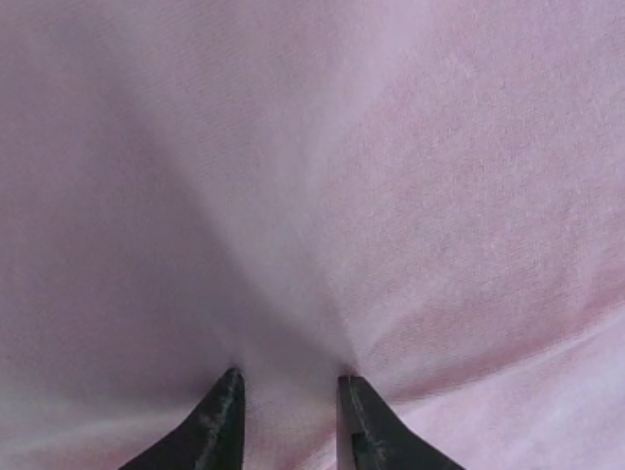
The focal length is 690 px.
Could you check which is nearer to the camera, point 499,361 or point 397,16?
Of the two, point 499,361 and point 397,16, the one nearest the camera is point 397,16.
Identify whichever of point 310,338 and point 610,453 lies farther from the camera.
Of point 310,338 and point 610,453, the one farther from the camera is point 610,453.
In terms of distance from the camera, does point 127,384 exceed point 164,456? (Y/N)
Y.
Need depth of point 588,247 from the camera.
The camera is separated from point 588,247 by 14.2 centimetres.
